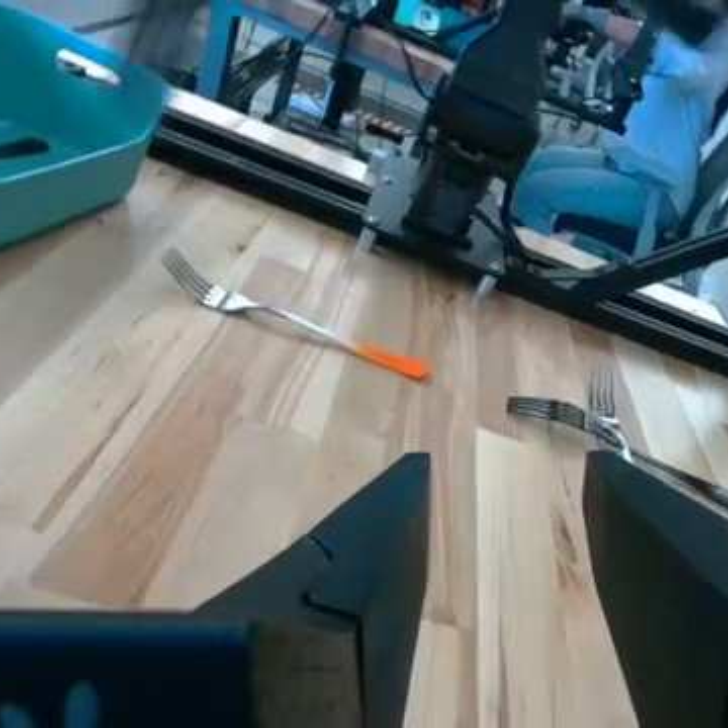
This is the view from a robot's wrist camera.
Operator: Based on this wrist cam shot, is the fork at pixel (x=221, y=300) left of where the TCP is now?
[A] Yes
[B] No
Robot: [A] Yes
Operator: What is the current distance between the fingertips and the orange handle?
[A] 32.1 cm
[B] 19.5 cm
Robot: [A] 32.1 cm
Operator: Project the fingertip-to-fork at pixel (x=221, y=300) vector onto the approach axis: how long is it?
[A] 29.6 cm
[B] 16.6 cm
[C] 9.3 cm
Robot: [A] 29.6 cm
